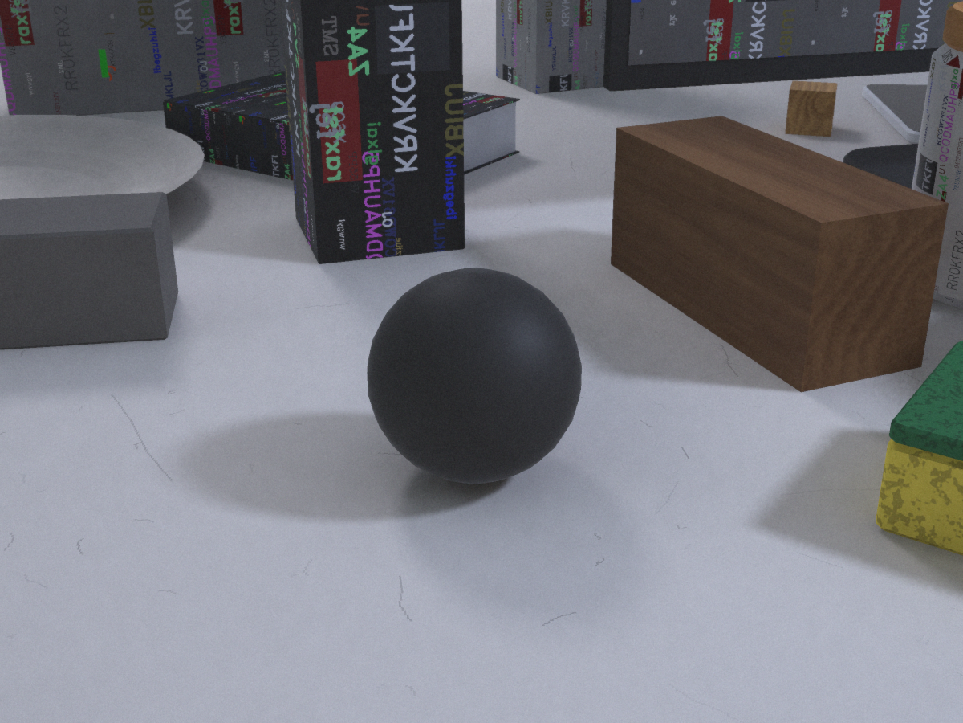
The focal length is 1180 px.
Operator: For this image, determine the depth of the ball at 473,375. Tell me briefly.
Robot: I'd say 0.335 metres.
Operator: Is point 954,533 nearer the camera than the cube at 810,108, or is it the reverse? Tell me briefly.
Robot: Looks like point 954,533.
Operator: Point 83,31 and the block at 778,248: which of them is farther from the lens? Tell me briefly.
Robot: Looks like point 83,31.
Operator: Estimate depth: point 390,360. Tell me briefly.
Robot: The depth is 0.347 metres.
Operator: Let me know the depth of point 89,148. Tell me briefly.
Robot: The camera is 0.708 metres from point 89,148.
Operator: Which is farther away in this picture, point 116,425 or point 887,500? Tell me briefly.
Robot: Point 116,425 is deeper.
